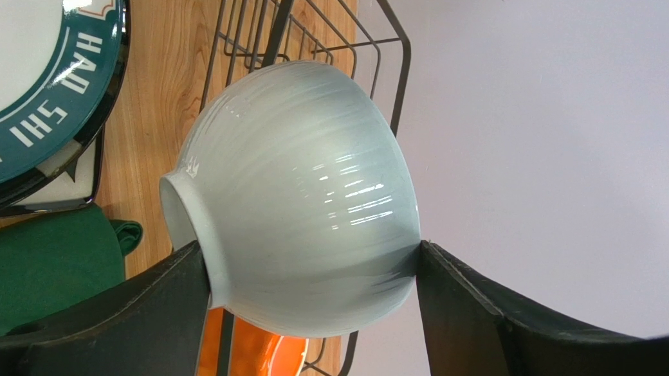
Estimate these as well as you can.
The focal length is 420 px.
<question>Give me the range from the camera to pixel (385,212). Answer in cm. Roughly is fine.</question>
<answer>~13 cm</answer>
<question>Quick check: how far is pixel (188,67) from pixel (525,89)? Answer in cm. Roughly is fine.</question>
<answer>~42 cm</answer>
<question>What depth would a depth sensor at the camera report for pixel (287,221)? Answer in cm. Roughly is fine.</question>
<answer>~13 cm</answer>
<question>Quick one: depth of pixel (188,67)? Answer in cm. Roughly is fine.</question>
<answer>~34 cm</answer>
<question>Quick one: pixel (451,282) nearer the lens than pixel (525,89)?</question>
<answer>Yes</answer>
<question>camera to pixel (507,193) distance pls
Answer in cm. Roughly is fine.</question>
<answer>~59 cm</answer>
